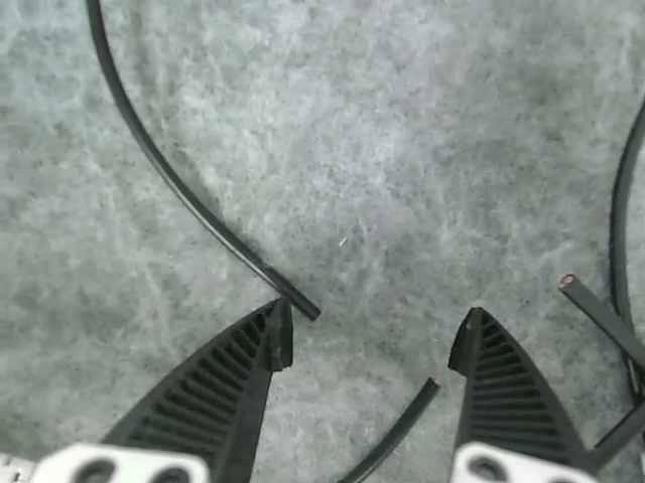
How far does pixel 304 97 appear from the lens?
13.4cm

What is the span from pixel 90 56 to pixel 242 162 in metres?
0.05

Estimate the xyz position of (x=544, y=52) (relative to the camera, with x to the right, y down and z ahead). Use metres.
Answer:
(0.064, -0.057, 0.137)

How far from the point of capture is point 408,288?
0.449 feet

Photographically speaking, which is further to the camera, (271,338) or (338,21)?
(338,21)

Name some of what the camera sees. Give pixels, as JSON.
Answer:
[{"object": "long black cord", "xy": [171, 181]}]

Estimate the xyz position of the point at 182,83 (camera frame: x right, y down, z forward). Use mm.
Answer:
(-43, -46, 132)

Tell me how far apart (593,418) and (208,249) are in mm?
128

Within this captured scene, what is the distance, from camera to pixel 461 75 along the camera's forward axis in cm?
13.6

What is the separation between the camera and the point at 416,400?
13.7 centimetres

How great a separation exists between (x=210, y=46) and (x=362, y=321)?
0.303 feet

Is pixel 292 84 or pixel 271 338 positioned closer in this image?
pixel 271 338

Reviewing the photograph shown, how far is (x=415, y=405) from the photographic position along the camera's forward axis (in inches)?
5.39

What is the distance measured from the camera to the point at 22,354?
13.1 centimetres

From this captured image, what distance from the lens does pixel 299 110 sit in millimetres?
134

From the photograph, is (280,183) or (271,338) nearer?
(271,338)

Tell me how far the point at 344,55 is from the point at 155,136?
0.06m

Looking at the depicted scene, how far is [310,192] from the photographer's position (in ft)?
0.44
